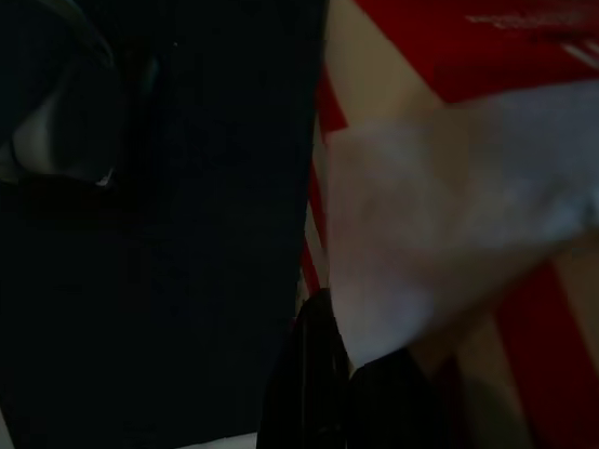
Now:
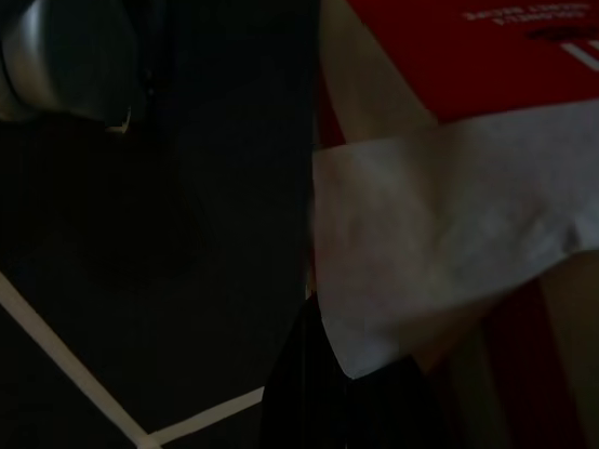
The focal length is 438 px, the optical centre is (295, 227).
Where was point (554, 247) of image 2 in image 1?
on the gripper
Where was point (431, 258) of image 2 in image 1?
on the gripper
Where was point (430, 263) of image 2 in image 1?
on the gripper
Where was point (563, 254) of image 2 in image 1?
on the gripper
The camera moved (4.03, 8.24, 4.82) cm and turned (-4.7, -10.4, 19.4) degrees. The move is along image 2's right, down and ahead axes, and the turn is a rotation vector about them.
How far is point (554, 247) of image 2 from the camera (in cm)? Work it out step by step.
Match in image 1: it moves with the camera, so can't triangulate
Depth by eye ~ 6.5 cm
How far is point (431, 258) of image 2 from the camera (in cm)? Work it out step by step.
Match in image 1: it moves with the camera, so can't triangulate
Depth by eye ~ 6.6 cm
